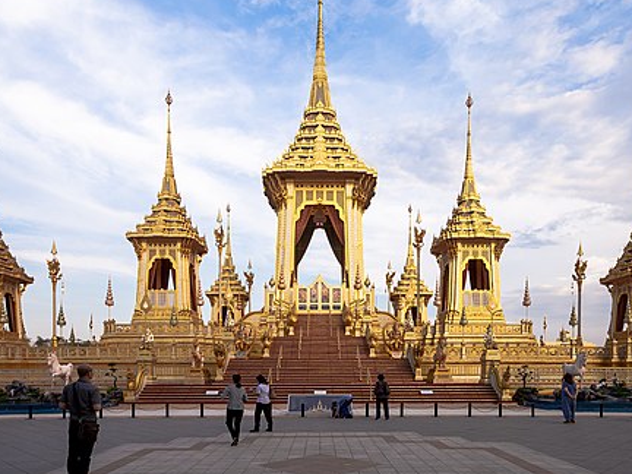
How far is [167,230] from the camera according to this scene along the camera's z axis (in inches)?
2173

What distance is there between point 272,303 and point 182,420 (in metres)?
26.1

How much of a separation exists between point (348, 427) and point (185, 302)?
1403 inches

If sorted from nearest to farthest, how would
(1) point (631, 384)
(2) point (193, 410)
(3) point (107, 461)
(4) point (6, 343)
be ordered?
(3) point (107, 461), (2) point (193, 410), (1) point (631, 384), (4) point (6, 343)

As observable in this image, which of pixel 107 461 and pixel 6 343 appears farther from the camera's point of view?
pixel 6 343

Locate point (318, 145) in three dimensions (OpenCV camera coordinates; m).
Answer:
(0.18, -7.45, 56.79)

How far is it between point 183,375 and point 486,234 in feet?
92.0

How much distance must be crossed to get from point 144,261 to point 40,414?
3000cm

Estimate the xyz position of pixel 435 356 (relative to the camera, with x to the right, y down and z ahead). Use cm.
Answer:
(583, 583, 3438)

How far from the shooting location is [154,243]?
55.4 m

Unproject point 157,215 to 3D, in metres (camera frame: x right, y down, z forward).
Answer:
(-12.72, -1.70, 56.16)

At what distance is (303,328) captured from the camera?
152 ft

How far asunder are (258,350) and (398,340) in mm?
8051

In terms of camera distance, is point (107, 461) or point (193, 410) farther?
point (193, 410)

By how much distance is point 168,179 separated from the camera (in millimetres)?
58157

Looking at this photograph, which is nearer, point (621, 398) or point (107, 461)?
point (107, 461)

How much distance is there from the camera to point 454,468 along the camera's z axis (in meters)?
13.3

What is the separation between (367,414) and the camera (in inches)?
992

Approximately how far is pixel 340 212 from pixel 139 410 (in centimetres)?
3001

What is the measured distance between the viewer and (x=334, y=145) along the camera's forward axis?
5734 centimetres

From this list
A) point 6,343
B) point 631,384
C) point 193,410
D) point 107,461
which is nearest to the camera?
point 107,461

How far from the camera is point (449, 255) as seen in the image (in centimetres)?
5456

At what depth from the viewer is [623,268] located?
52180mm
